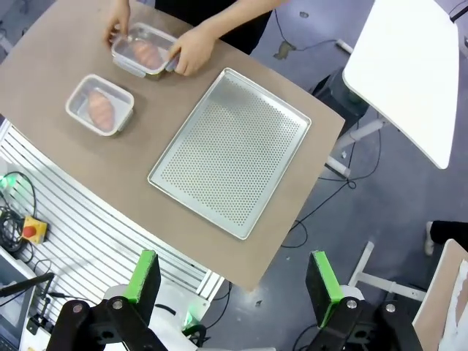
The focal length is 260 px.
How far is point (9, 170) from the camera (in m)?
0.74
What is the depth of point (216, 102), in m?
0.73
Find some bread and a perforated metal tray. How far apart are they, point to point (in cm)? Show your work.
Bread: pixel (99, 106), depth ≈ 67.9 cm
Perforated metal tray: pixel (223, 164), depth ≈ 71.4 cm
Difference across the image ≈ 39.9 cm
Depth difference = 71.4 − 67.9 = 3.5 cm
Distance = √(difference across the image² + depth difference²) = √(39.9² + 3.5²) = 40.1 cm
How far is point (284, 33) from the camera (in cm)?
183.0
